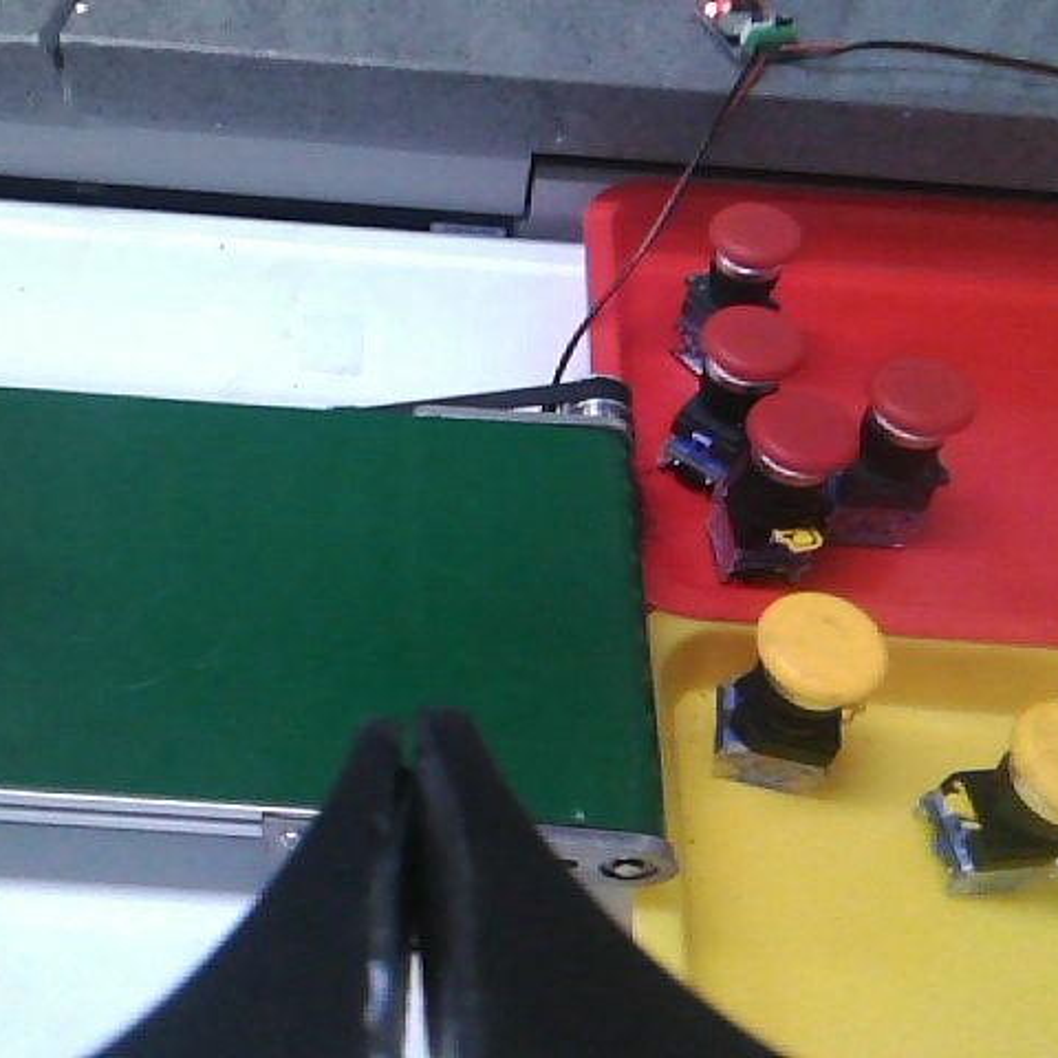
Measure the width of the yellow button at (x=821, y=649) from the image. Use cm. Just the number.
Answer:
3.7
